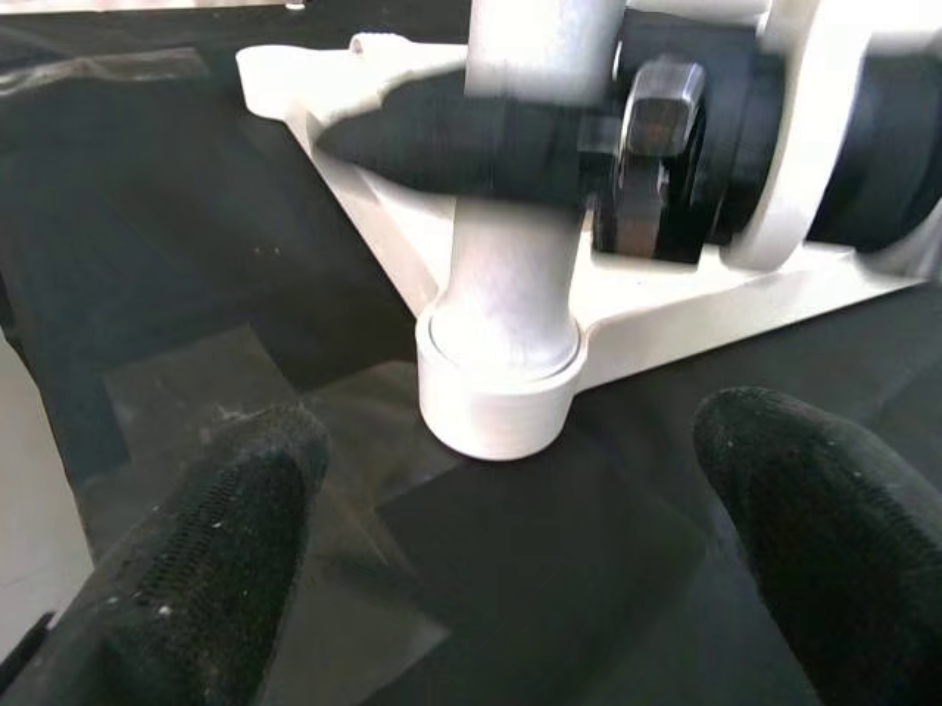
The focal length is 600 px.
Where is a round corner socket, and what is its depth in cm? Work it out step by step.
Position in the image: (489, 418)
Opposite edges: (418, 373), (569, 406)
Apparent size = sqrt((569 - 418)**2 + (406 - 373)**2) = 155 px
Real size ~ 5.6 cm
Distance from the camera = focal length * real size / apparent size = 600 * 5.6 / 155 = 21.7 cm
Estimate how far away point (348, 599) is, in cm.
18.5
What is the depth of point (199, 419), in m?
0.23
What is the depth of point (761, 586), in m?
0.09
